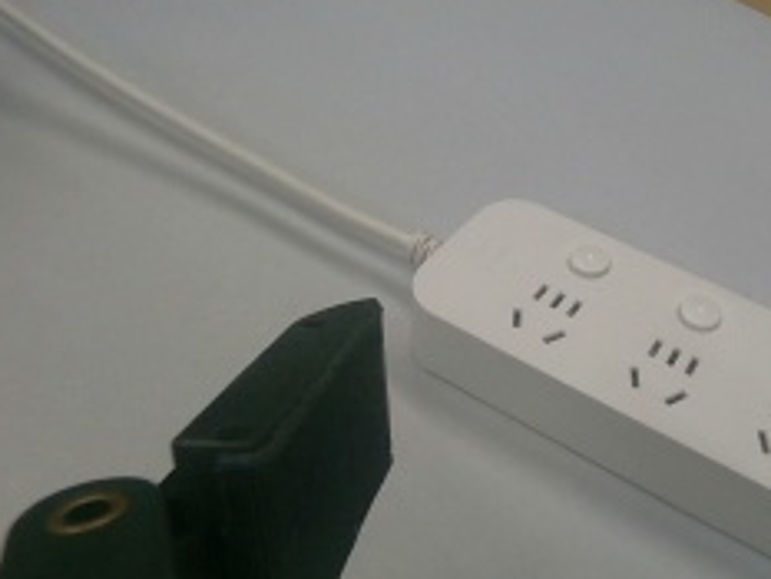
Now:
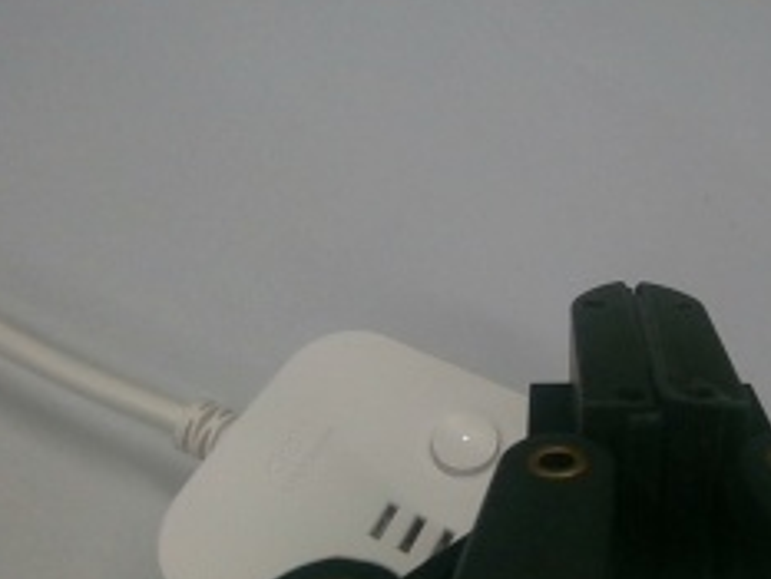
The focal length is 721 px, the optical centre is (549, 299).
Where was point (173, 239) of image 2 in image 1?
[383, 159]
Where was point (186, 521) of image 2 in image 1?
[427, 278]
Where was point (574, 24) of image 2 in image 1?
[660, 53]
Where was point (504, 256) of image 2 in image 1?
[605, 192]
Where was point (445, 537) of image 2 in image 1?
[577, 304]
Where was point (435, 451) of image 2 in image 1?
[571, 262]
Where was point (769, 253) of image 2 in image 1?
out of view
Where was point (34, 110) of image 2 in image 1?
[286, 75]
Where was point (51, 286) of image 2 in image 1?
[307, 177]
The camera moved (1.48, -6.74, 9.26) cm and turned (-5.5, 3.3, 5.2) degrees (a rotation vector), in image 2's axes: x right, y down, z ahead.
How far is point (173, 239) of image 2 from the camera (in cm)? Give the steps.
Same point in image 1: (383, 159)
Lens distortion: small
Without the rotation = (383, 159) rotated by (5.5, -3.3, -5.2) degrees = (319, 101)
Disparity in x = 319 - 173 = 146 px
Pixels from centre = 319 - 549 = -230 px
Depth = (focal length × move right - pixels from centre × move ahead) / disparity = (721 × 1.48 - (-230) × 9.26) / 146 = (1067.08 - (-2129.8)) / 146 = 3196.88 / 146 = 21.9 cm
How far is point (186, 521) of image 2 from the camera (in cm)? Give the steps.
Same point in image 1: (427, 278)
Lens distortion: small
Without the rotation = (427, 278) rotated by (5.5, -3.3, -5.2) degrees = (378, 221)
Disparity in y = 221 - 521 = -300 px
Pixels from centre = 221 - 299 = -78 px
Depth = (focal length × move down - pixels from centre × move ahead) / disparity = (721 × (-6.74) - (-78) × 9.26) / (-300) = (-4859.54 - (-722.28)) / (-300) = -4137.26 / (-300) = 13.8 cm
